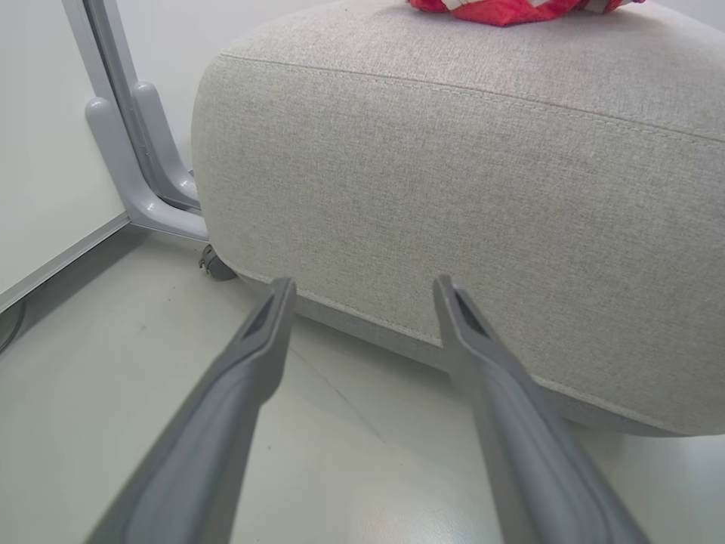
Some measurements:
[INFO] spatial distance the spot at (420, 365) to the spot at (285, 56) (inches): 14
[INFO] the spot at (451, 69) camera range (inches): 9
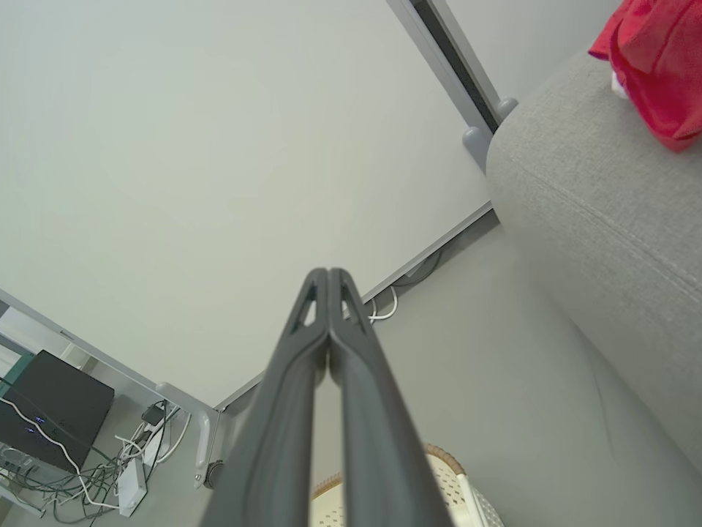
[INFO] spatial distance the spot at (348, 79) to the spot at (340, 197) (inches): 9
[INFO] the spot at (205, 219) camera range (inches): 28
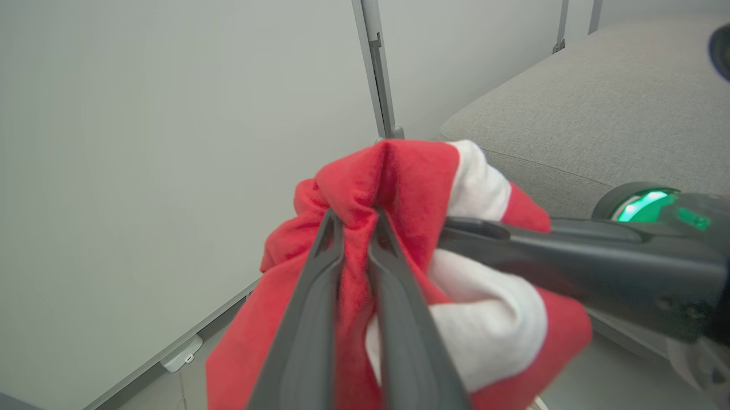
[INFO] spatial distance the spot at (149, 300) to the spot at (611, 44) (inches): 47
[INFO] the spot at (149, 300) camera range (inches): 22
